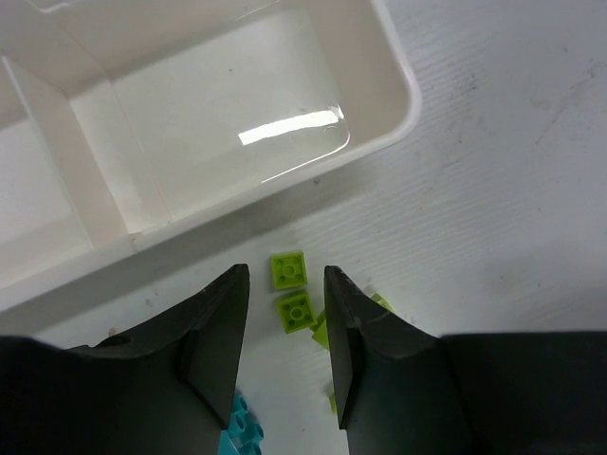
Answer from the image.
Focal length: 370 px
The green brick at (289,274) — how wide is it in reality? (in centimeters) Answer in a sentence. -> The green brick at (289,274) is approximately 1.6 cm in width.
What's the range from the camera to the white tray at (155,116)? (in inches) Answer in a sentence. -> Looking through the camera, the white tray at (155,116) is about 7.1 in away.
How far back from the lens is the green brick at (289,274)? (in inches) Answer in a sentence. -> The estimated depth of the green brick at (289,274) from the camera is 7.0 in.
